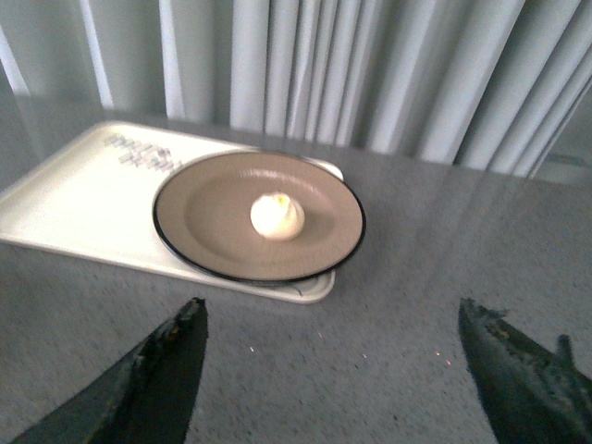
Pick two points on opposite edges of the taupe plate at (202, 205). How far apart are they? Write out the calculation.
Physical size ≈ 22.1 cm
Edge pixels: (154, 218), (364, 218)
Size in the image = 364 - 154 = 210 px
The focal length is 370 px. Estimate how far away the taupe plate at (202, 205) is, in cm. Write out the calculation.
Depth = focal length * physical size / size in the image = 370 * 22.1 / 210 = 38.9 cm
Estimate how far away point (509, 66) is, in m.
0.54
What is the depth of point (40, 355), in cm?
29.1
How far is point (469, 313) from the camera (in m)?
0.10
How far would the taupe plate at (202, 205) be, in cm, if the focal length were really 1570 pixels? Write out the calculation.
Depth = focal length * physical size / size in the image = 1570 * 22.1 / 210 = 165.2 cm
